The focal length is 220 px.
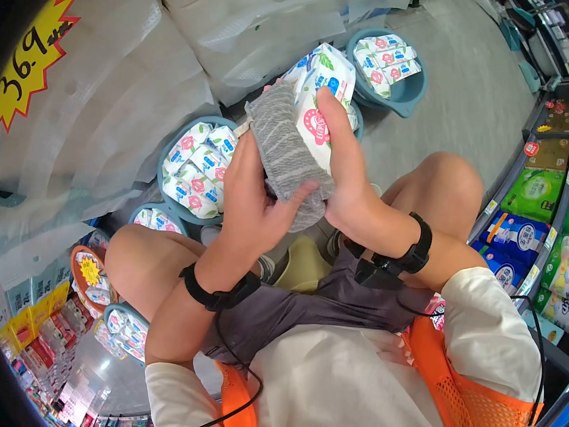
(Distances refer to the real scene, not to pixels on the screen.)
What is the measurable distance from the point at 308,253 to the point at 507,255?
2.502 ft

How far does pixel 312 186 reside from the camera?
17.5 cm

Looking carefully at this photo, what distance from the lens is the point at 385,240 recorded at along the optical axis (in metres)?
0.209

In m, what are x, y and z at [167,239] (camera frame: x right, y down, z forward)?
(-0.195, 0.042, 0.324)

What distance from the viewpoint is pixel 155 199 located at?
0.698m

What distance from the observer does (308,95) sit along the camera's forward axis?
17.5cm

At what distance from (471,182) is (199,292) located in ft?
1.333

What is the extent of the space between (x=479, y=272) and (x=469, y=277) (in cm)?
2.5

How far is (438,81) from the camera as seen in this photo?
0.656 metres

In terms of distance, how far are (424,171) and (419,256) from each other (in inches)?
6.49

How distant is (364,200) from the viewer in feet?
0.623

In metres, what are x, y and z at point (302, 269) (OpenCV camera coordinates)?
(0.049, 0.157, 0.603)

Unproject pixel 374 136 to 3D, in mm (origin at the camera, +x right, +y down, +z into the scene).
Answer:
(316, -277, 703)

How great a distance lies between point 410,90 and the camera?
54.3cm

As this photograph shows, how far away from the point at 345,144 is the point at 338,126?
17 mm

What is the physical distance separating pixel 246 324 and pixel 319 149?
340 millimetres

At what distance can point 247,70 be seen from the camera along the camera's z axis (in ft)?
1.215

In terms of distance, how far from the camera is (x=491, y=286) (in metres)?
0.167
